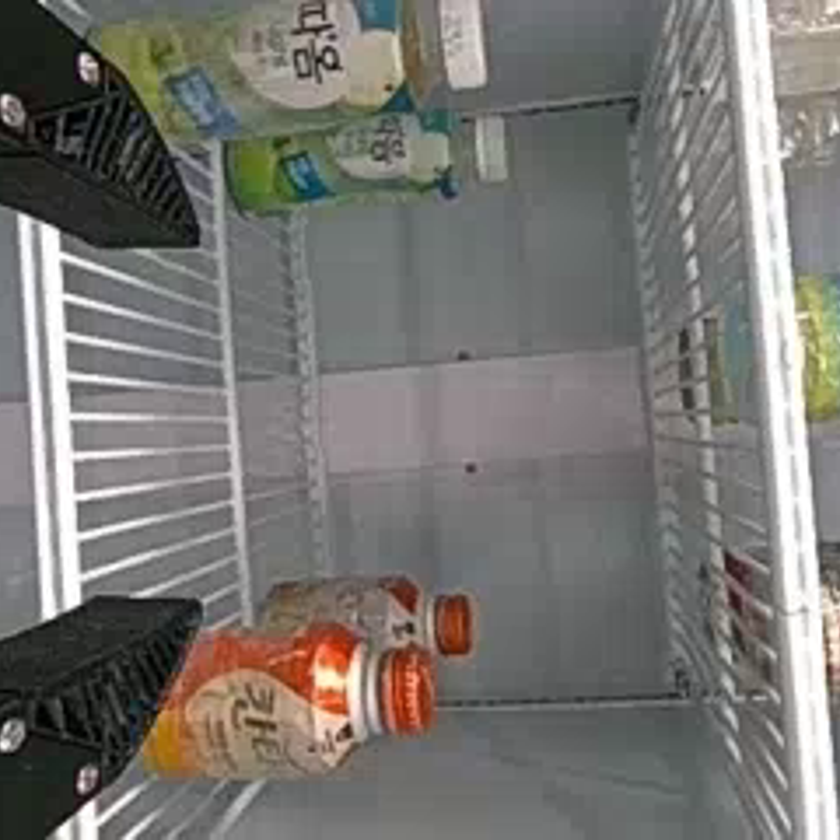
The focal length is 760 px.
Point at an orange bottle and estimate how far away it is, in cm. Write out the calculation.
Pixel: (278, 701)
Edges: (283, 633), (292, 776)
Apparent size = √((292 − 283)² + (776 − 633)²) = 143 px
Physical size ≈ 6.2 cm
Distance from the camera = focal length × physical size / apparent size = 760 × 6.2 / 143 = 33.0 cm
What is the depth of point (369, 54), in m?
0.32
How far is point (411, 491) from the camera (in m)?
0.63
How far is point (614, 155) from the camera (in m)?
0.60
